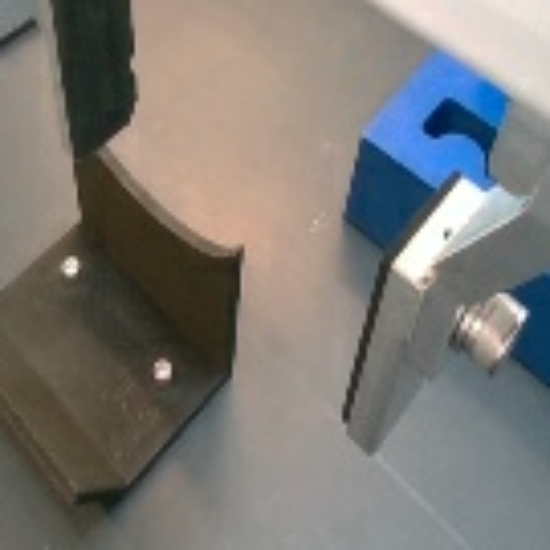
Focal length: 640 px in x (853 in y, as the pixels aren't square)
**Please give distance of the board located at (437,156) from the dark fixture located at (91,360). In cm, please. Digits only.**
20.7

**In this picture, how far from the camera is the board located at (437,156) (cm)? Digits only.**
37.1

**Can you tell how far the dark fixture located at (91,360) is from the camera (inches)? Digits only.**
12.9

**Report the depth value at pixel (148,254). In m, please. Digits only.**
0.336

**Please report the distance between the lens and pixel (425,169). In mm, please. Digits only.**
365

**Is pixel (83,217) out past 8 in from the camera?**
Yes.

